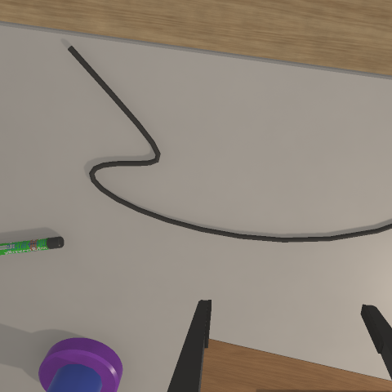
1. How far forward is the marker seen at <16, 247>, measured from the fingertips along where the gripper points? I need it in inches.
7.6
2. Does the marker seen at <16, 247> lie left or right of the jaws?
left
